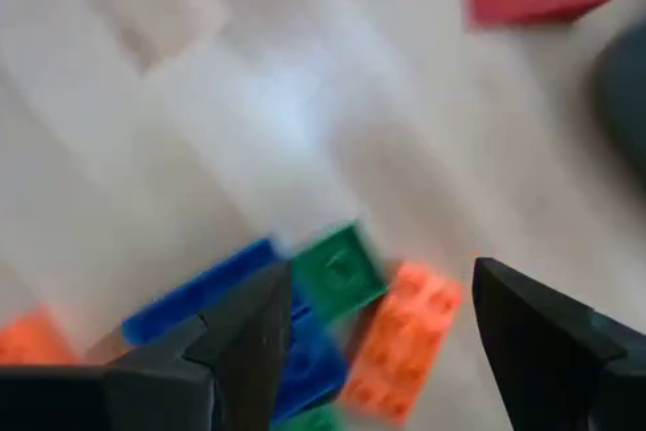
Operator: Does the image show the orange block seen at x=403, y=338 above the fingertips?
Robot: nope
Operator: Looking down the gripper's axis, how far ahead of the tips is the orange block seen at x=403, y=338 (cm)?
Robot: 5.0
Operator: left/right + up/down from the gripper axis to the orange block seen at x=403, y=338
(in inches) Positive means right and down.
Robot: +0.6, +2.2
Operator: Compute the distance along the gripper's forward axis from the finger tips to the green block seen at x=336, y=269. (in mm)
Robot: 59
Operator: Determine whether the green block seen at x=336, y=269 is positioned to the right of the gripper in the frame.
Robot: nope
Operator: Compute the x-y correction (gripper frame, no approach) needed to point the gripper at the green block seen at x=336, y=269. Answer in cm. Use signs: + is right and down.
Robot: -1.1, +3.0
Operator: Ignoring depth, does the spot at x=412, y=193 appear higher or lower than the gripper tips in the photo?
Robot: higher
